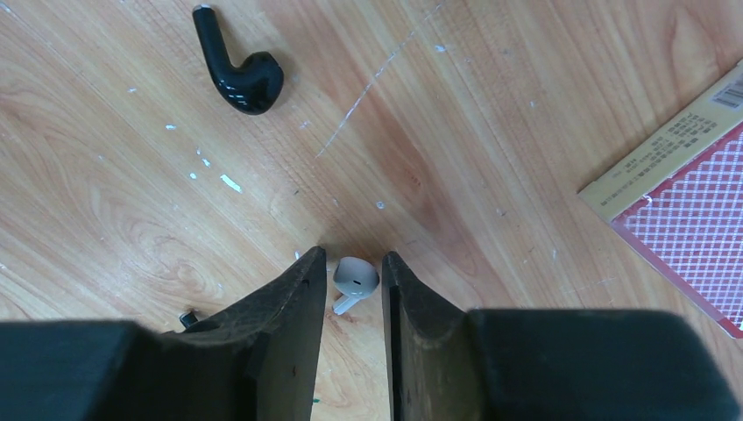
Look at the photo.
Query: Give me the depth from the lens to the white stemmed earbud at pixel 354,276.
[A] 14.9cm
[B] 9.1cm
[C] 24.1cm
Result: [A] 14.9cm
